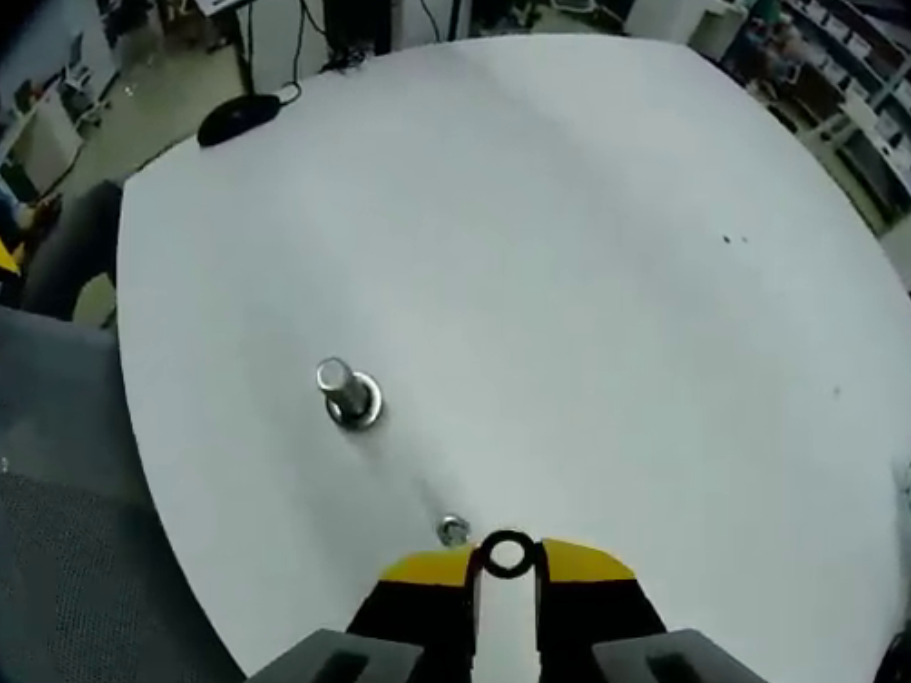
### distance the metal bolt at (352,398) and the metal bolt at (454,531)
~102 millimeters

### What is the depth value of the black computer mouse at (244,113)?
~301 millimeters

